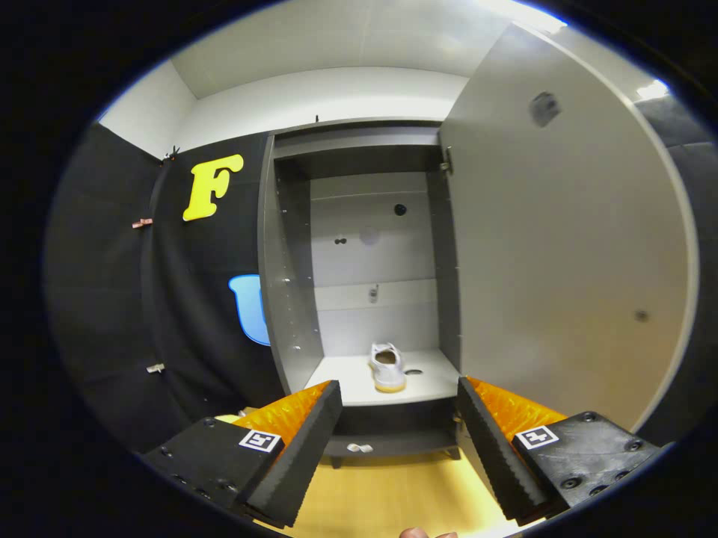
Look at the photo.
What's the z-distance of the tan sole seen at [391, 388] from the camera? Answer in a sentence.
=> The tan sole seen at [391, 388] sits about 429 millimeters away.
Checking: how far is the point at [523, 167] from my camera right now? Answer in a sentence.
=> It's 205 millimeters away.
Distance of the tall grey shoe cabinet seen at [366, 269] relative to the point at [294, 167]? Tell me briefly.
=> Best guess: 369 millimeters.
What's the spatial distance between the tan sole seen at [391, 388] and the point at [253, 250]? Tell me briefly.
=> Around 727 millimeters.
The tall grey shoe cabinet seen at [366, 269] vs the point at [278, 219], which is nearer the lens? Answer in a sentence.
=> The point at [278, 219] is closer.
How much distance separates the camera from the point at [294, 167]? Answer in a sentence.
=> It's about 538 millimeters away.
